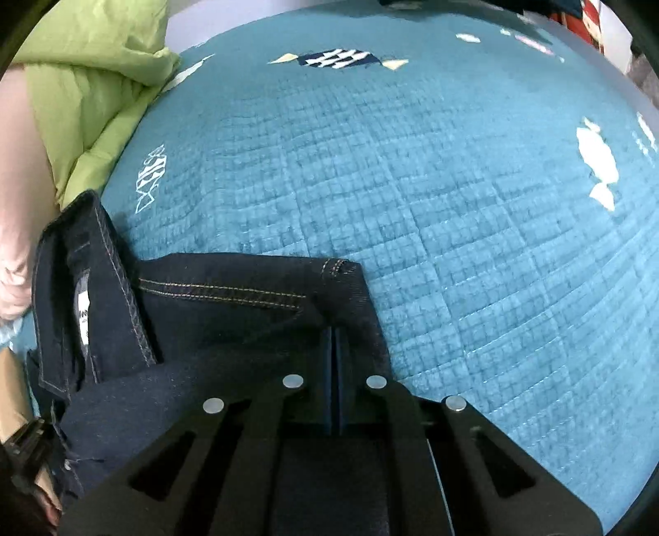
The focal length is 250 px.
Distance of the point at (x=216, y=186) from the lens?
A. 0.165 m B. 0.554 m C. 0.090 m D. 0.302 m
A
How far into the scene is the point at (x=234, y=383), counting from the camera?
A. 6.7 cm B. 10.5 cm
B
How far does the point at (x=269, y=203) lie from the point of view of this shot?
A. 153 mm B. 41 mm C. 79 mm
A
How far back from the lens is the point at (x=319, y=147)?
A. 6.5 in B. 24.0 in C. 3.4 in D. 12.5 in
A
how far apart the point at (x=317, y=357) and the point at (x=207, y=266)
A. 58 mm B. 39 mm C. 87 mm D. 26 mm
C
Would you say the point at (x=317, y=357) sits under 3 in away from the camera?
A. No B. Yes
A
